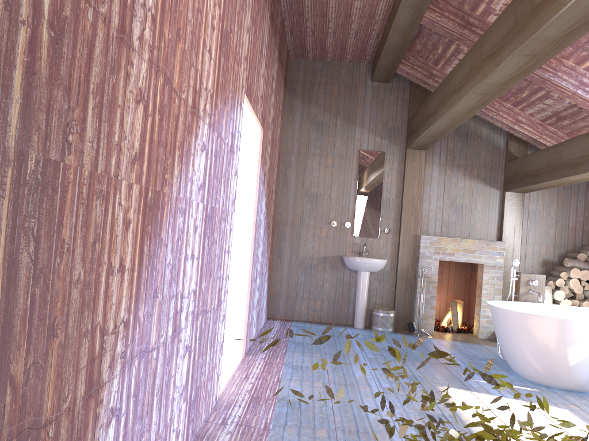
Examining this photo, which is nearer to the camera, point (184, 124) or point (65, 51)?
point (65, 51)

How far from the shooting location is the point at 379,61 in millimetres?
6252

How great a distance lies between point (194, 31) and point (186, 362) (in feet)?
5.05

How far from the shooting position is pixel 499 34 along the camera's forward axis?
3622 millimetres

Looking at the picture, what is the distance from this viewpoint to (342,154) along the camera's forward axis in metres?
7.07

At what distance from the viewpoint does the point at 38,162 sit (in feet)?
3.47

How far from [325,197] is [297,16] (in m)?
2.41

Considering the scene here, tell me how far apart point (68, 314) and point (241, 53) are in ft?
8.29

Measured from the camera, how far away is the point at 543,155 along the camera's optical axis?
229 inches

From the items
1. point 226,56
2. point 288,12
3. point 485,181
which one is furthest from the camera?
point 485,181

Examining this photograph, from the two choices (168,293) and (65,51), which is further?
(168,293)

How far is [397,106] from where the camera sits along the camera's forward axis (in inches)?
278

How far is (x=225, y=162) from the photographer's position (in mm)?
3097

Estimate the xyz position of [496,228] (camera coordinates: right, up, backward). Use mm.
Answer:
(2758, -114, -6978)

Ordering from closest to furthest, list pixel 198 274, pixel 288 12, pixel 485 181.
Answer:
pixel 198 274 → pixel 288 12 → pixel 485 181

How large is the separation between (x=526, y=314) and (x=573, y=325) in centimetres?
37

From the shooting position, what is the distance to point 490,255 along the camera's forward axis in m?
6.77

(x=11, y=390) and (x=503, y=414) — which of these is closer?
(x=11, y=390)

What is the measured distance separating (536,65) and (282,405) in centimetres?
290

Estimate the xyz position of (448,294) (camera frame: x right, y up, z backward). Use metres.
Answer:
(2.45, -1.18, -8.13)

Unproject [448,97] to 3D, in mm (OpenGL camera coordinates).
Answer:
(1484, 1190, -4918)

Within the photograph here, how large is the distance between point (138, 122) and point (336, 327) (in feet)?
17.9

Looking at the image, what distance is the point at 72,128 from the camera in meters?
1.19
